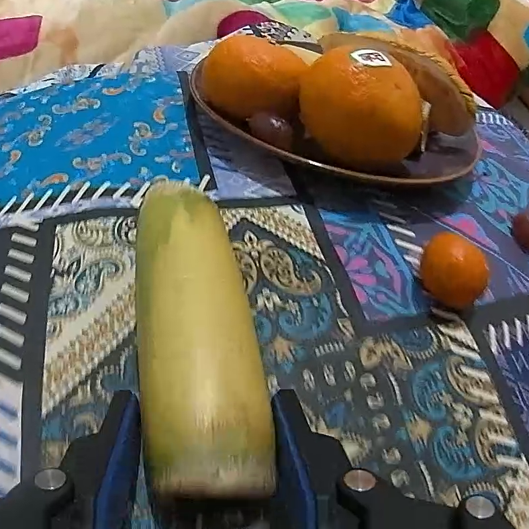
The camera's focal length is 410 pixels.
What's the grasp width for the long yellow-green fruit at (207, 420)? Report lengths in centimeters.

3.5 centimeters.

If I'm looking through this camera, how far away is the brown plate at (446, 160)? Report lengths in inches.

8.3 inches.

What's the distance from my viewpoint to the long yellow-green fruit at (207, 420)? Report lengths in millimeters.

101 millimeters.

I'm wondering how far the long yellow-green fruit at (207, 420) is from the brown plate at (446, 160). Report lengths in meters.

0.215 meters.

